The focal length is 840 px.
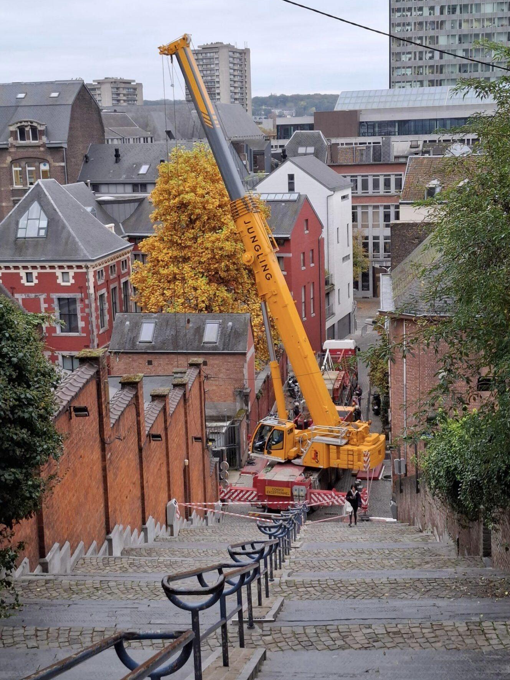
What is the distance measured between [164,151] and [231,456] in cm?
3540

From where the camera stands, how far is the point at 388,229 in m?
68.2

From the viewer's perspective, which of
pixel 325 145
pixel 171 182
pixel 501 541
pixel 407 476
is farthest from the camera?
pixel 325 145

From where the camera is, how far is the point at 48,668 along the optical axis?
3894 millimetres

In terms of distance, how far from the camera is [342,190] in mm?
57884

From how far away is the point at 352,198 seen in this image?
68.2m

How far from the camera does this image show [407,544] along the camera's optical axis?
57.6ft

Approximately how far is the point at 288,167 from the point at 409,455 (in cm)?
3312

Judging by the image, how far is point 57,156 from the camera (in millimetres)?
60029

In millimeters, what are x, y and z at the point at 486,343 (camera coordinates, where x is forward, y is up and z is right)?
(10912, -42, 2995)

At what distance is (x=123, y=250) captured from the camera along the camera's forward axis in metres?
44.7

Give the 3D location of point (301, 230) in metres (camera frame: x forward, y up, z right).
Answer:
(47.95, 6.21, 2.62)

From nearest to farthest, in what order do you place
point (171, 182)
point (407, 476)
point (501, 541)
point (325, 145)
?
point (501, 541)
point (407, 476)
point (171, 182)
point (325, 145)

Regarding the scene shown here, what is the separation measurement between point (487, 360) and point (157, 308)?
26.8 m

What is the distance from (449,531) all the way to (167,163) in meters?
25.6

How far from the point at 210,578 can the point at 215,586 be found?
6369 mm

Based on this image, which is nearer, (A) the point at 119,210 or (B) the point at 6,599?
(B) the point at 6,599

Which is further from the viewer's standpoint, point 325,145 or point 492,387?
point 325,145

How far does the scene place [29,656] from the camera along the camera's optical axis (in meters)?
7.42

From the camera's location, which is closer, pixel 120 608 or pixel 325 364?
pixel 120 608

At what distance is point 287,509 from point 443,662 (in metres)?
17.4

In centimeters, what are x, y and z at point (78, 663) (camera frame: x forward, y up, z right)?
(408, -156, -85)

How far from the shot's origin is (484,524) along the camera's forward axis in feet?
47.9
